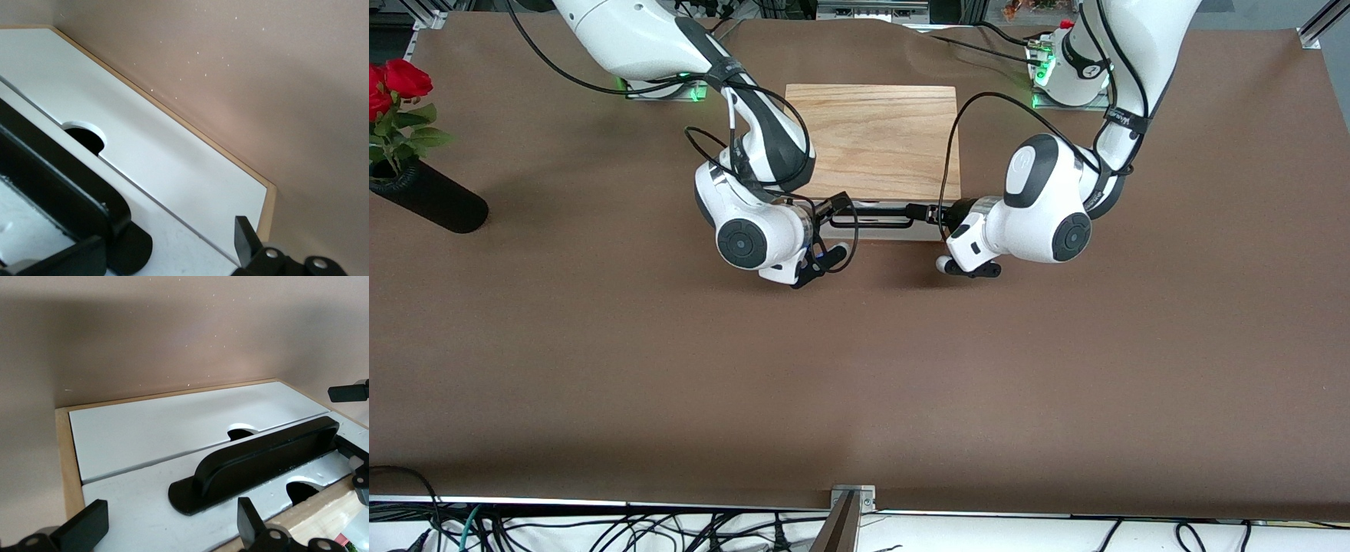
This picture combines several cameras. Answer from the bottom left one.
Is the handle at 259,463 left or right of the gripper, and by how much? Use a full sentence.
Seen from the wrist camera, the handle at 259,463 is offset from the fingertips by 7.5 centimeters right.

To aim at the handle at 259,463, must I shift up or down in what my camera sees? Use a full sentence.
Seen from the hand camera, aiming at the handle at 259,463 calls for a shift up.

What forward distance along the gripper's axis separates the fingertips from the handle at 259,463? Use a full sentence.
Along where the gripper points, the separation between its tips and the handle at 259,463 is 3.5 centimeters.

